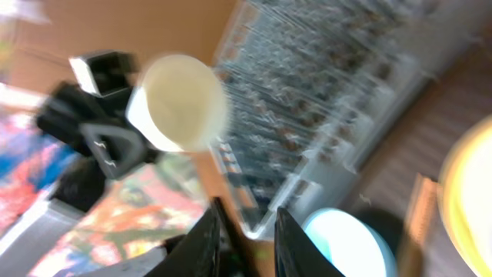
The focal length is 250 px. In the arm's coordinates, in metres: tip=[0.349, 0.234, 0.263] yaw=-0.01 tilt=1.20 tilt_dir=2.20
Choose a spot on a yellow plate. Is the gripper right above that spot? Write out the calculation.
Yellow plate: at (455, 221)
Spot straight below the gripper: (484, 241)
Error right in the image ≈ -0.015 m
Error up in the image ≈ 0.018 m
Image right, in the arm's axes = (cos(yaw), sin(yaw)) = (cos(-0.01), sin(-0.01)) = (1.000, -0.010)
Image up, in the arm's axes = (-sin(yaw), cos(yaw)) = (0.010, 1.000)
Move = error right × image right + error up × image up = -0.015 × (1.000, -0.010) + 0.018 × (0.010, 1.000) = (-0.015, 0.018) m
New position = tip + move = (0.349, 0.234) + (-0.015, 0.018) = (0.334, 0.252) m
Distance to move = √((-0.015)² + 0.018²) = 0.023 m
Lined up (within 0.02 m)? 0.023 ≥ 0.02, so no
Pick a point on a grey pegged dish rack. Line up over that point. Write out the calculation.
Grey pegged dish rack: at (324, 71)
Spot straight below the gripper: (484, 241)
Error right in the image ≈ -0.140 m
Error up in the image ≈ 0.285 m
Image right, in the arm's axes = (cos(yaw), sin(yaw)) = (cos(-0.01), sin(-0.01)) = (1.000, -0.010)
Image up, in the arm's axes = (-sin(yaw), cos(yaw)) = (0.010, 1.000)
Move = error right × image right + error up × image up = -0.140 × (1.000, -0.010) + 0.285 × (0.010, 1.000) = (-0.137, 0.286) m
New position = tip + move = (0.349, 0.234) + (-0.137, 0.286) = (0.212, 0.520) m
Distance to move = √((-0.137)² + 0.286²) = 0.317 m
Already lined up (within 0.02 m)? 0.317 ≥ 0.02, so no
